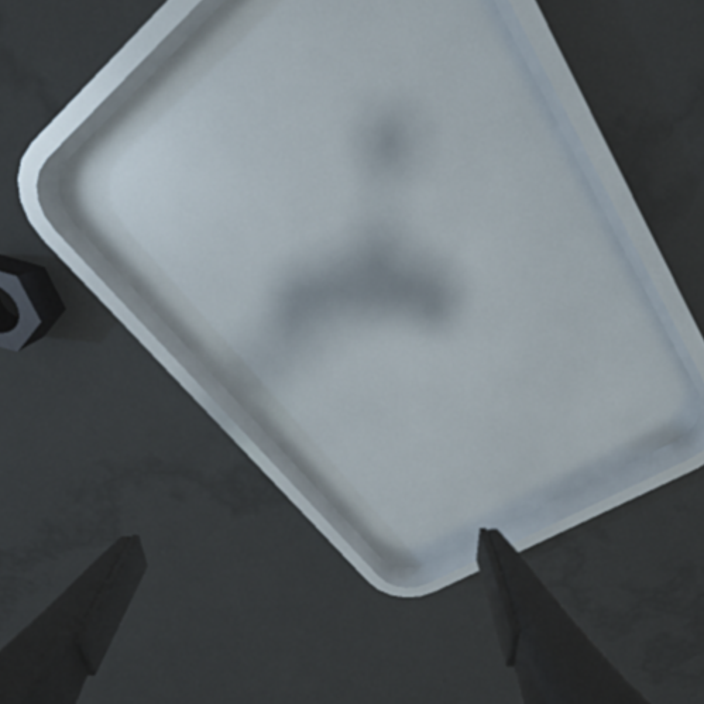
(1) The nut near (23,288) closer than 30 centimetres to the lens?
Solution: Yep.
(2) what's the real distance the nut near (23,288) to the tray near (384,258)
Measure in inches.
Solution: 5.4 inches.
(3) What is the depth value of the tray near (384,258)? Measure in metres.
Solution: 0.191 metres.
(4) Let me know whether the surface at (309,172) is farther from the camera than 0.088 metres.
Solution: Yep.
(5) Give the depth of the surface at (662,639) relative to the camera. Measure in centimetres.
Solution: 26.2 centimetres.
